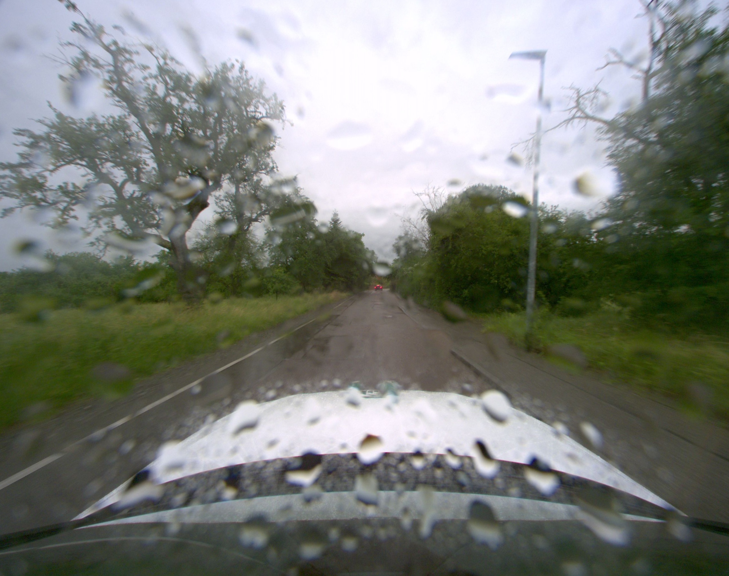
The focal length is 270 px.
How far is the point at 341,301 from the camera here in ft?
89.3

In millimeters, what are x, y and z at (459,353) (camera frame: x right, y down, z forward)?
(1917, 1406, 5815)

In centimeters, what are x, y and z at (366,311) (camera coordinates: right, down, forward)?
(-17, 151, 1677)

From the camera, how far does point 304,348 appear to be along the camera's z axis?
6.89 metres

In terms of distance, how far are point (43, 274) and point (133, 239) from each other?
28945 millimetres

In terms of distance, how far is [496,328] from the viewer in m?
7.99

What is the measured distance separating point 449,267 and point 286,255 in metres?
17.1

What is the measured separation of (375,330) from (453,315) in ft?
17.7

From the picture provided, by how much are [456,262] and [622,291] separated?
744 centimetres

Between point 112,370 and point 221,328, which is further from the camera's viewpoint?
point 221,328

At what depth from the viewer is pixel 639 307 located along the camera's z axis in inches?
237

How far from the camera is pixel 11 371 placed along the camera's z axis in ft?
11.9

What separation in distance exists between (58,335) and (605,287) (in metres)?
10.7

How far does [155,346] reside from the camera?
18.7 ft

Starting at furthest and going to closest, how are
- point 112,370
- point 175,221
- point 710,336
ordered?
point 175,221, point 710,336, point 112,370

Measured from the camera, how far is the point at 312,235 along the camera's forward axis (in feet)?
104

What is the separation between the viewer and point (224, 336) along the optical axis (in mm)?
7735

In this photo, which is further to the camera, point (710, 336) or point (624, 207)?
point (624, 207)

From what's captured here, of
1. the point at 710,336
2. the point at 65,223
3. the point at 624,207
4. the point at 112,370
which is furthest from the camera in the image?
the point at 65,223

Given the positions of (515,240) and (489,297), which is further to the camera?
(489,297)

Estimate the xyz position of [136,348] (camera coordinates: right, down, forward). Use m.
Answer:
(-4.57, 1.20, 5.34)

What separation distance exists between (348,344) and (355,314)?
7827mm

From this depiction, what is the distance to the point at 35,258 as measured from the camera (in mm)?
28520
